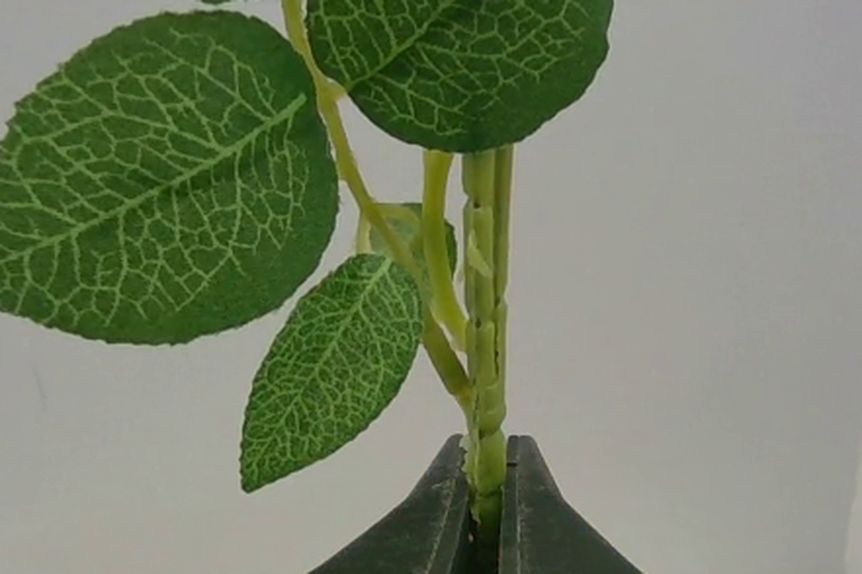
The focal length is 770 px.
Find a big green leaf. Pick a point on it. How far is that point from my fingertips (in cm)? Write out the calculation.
Where the fingertips would meet: pixel (491, 457), depth ≈ 14.9 cm
Big green leaf: pixel (464, 24), depth ≈ 8.5 cm
Ahead = object depth - fingertip depth = 8.5 - 14.9 = -6.4 cm
Right of the fingertips ≈ -0.1 cm
Down from the fingertips ≈ -5.7 cm
Total distance = √(ahead² + right² + down²) = √((-6.4)² + (-0.1)² + (-5.7)²) = 8.6 cm
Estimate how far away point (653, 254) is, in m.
0.48
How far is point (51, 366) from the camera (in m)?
0.41
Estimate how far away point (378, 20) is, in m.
0.08
